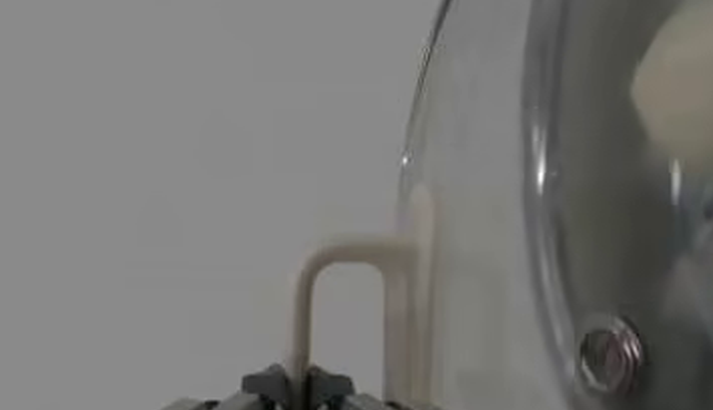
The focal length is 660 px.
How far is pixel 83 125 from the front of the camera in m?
0.51

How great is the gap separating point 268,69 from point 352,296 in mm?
192

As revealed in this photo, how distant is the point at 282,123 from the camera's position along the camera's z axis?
1.699 ft

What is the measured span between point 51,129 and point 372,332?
0.31 meters

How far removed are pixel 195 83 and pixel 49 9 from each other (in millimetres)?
134

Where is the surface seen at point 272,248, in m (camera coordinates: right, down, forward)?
(-0.068, 0.034, 0.520)

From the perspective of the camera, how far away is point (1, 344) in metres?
0.50

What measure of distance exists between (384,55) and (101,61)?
22.4cm

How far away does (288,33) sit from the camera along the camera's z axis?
517mm

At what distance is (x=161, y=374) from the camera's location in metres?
0.52

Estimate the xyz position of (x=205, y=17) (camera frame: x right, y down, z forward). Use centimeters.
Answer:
(-11.9, -14.7, 50.9)

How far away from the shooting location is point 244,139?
0.52 meters

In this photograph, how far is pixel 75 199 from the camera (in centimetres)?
50.7

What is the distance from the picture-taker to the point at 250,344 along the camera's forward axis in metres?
0.52

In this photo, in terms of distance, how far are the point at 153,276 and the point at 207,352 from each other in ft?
0.25

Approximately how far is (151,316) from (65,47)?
0.744 feet

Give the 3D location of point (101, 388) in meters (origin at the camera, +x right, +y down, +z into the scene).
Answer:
(-0.209, 0.150, 0.512)

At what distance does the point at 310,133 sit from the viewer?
1.709 feet
